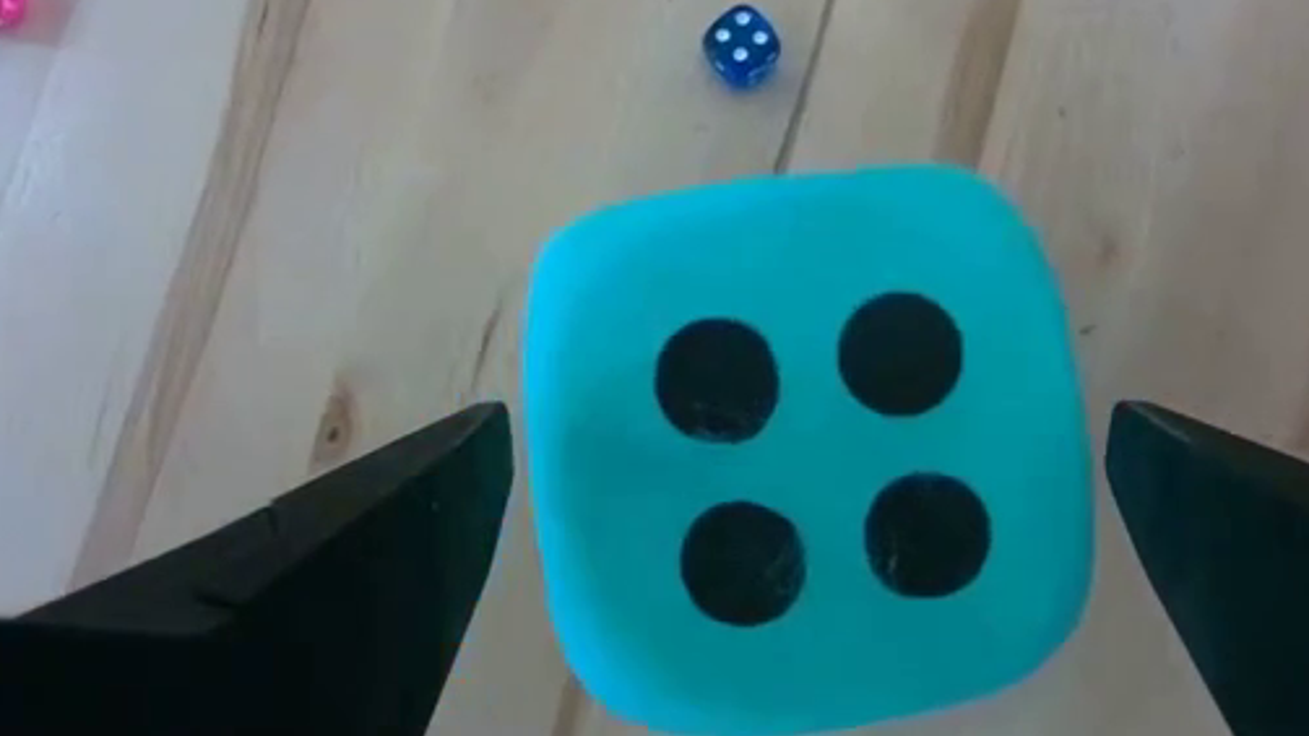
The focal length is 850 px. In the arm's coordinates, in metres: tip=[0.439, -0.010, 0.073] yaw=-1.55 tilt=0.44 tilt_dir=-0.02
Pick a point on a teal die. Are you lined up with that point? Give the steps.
Teal die: at (808, 448)
Where the gripper would land: (816, 432)
Error right in the image ≈ -0.001 m
Error up in the image ≈ -0.002 m
Image right, in the arm's axes = (cos(yaw), sin(yaw)) = (cos(-1.55), sin(-1.55)) = (0.021, -1.000)
Image up, in the arm's axes = (-sin(yaw), cos(yaw)) = (1.000, 0.021)
Move = error right * image right + error up * image up = -0.001 * (0.021, -1.000) + (-0.002) * (1.000, 0.021) = (-0.002, 0.001) m
Target = tip + move = (0.439, -0.010) + (-0.002, 0.001) = (0.437, -0.009) m
Length of the move = sqrt((-0.002)^2 + 0.001^2) = 0.002 m
Lined up (within 0.02 m)? 0.002 < 0.02, so yes
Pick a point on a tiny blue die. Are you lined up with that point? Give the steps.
Tiny blue die: at (737, 45)
Where the gripper would land: (816, 432)
Error right in the image ≈ -0.009 m
Error up in the image ≈ 0.079 m
Image right, in the arm's axes = (cos(yaw), sin(yaw)) = (cos(-1.55), sin(-1.55)) = (0.021, -1.000)
Image up, in the arm's axes = (-sin(yaw), cos(yaw)) = (1.000, 0.021)
Move = error right * image right + error up * image up = -0.009 * (0.021, -1.000) + 0.079 * (1.000, 0.021) = (0.079, 0.011) m
Target = tip + move = (0.439, -0.010) + (0.079, 0.011) = (0.518, 0.001) m
Length of the move = sqrt(0.079^2 + 0.011^2) = 0.080 m
Lined up (within 0.02 m)? 0.080 >= 0.02, so no
